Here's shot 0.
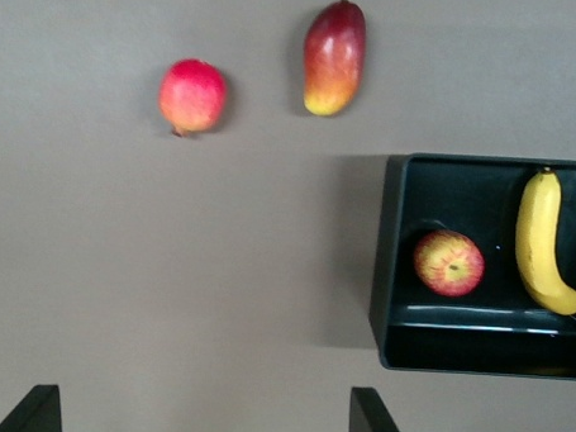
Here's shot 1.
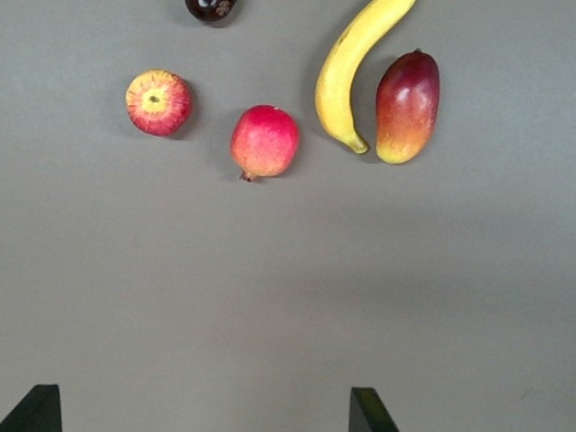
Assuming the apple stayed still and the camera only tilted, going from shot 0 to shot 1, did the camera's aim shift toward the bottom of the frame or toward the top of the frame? toward the bottom of the frame
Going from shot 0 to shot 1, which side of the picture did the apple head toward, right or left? left
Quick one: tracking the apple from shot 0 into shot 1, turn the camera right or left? left
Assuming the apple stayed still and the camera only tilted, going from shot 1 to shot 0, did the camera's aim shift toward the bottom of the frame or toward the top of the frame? toward the top of the frame
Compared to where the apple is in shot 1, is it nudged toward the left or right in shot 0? right
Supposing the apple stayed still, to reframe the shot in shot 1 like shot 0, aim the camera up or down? up
